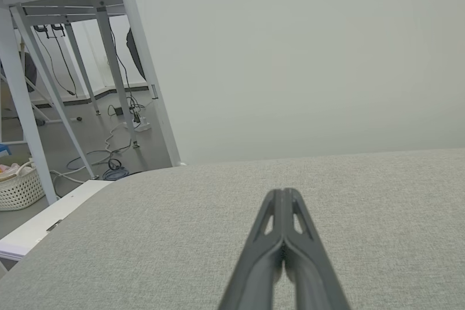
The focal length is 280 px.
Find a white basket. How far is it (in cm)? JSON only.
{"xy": [10, 194], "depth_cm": 109.2}
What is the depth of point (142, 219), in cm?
36.7
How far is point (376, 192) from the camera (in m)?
0.35
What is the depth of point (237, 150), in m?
0.76
